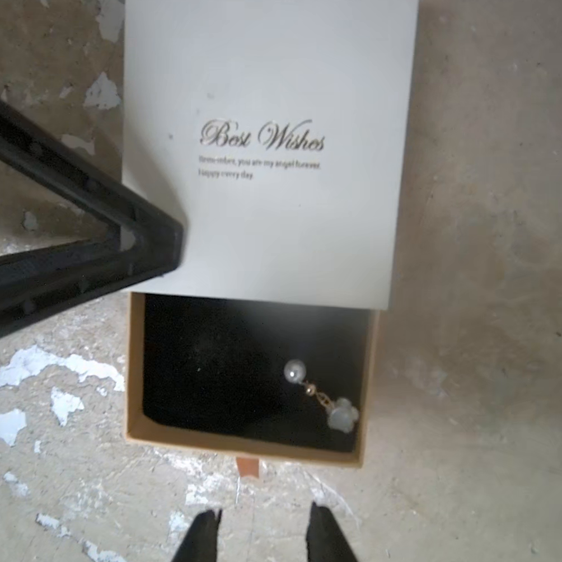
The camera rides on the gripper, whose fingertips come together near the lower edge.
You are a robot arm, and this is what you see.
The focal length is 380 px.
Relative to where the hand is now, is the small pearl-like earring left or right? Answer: Right
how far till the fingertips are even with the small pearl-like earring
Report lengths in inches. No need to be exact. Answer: 2 inches
